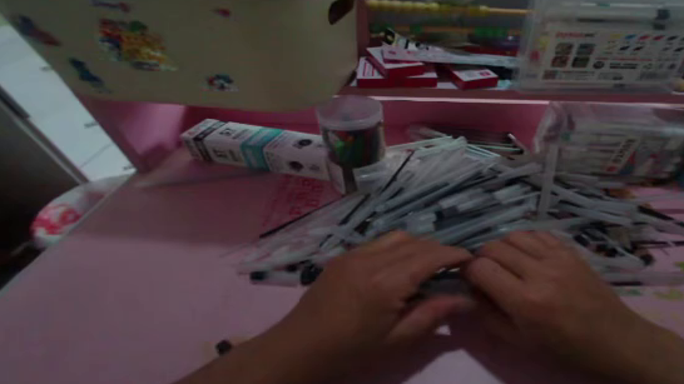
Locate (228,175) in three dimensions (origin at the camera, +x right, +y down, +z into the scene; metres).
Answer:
(-0.122, -0.029, 0.500)

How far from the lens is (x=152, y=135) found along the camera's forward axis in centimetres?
50.6

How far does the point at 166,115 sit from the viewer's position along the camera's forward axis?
1.707 ft

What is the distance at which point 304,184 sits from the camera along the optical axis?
18.75 inches

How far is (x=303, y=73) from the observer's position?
0.30 meters

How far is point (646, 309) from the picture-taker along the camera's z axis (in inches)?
11.92

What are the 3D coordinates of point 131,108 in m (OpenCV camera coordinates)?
(-0.212, -0.120, 0.465)

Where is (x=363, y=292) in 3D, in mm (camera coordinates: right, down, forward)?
(16, 76, 254)

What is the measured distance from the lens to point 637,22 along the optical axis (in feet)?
0.79

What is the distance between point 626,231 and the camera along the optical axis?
1.122 feet

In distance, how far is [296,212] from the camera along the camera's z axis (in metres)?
0.44

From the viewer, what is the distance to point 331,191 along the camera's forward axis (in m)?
0.46

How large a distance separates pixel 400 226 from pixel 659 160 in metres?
0.31

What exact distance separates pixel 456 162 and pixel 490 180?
4.5 centimetres

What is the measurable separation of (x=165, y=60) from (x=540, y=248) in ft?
1.03
